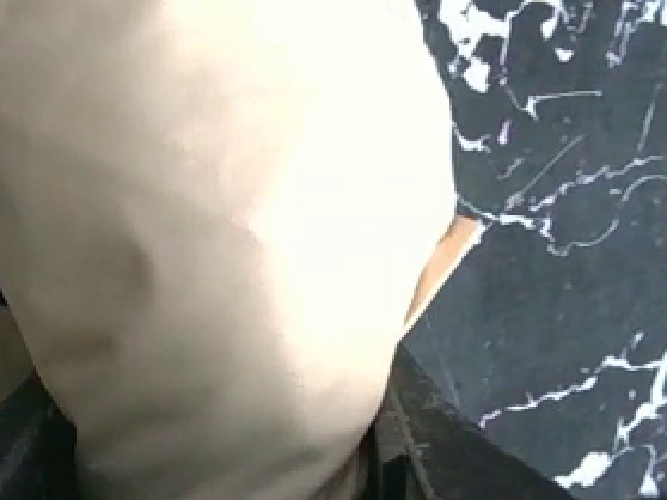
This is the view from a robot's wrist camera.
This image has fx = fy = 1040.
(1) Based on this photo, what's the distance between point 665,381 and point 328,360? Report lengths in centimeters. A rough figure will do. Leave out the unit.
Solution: 21
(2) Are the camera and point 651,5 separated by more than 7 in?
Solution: Yes.
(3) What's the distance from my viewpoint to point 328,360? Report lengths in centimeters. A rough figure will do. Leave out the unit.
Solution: 10
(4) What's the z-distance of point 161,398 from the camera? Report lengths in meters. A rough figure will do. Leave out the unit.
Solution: 0.10
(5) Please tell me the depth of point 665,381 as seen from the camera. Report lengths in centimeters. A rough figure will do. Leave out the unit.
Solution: 29
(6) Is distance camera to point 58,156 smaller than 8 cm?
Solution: No.
